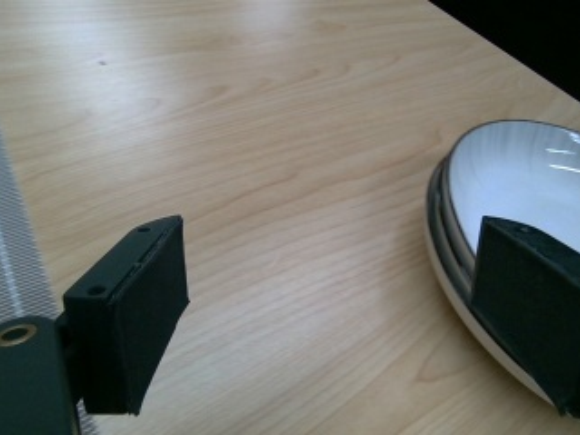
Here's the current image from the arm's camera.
How far off is the plate near (564, 182) from whoever took this picture in cm? -> 24.6
How far away from the viewer does point (522, 87) sit in cm? -> 38.1
As seen in the photo, which lies farther from the camera: point (307, 164) or point (332, 365)? -> point (307, 164)
I want to know how far point (571, 354) is from the camera. Give it in cm. -> 6.8
Distance of point (252, 106) from the lens in cm? -> 27.6
Compute the depth of point (283, 225) in camera coordinates. Give it in cm. -> 21.4
Taking depth into account, what's the distance between point (307, 164) and the plate near (564, 182) in cm? -> 16.4
Determine whether point (345, 343) is positioned at a distance of less than 40 centimetres from the camera. -> Yes
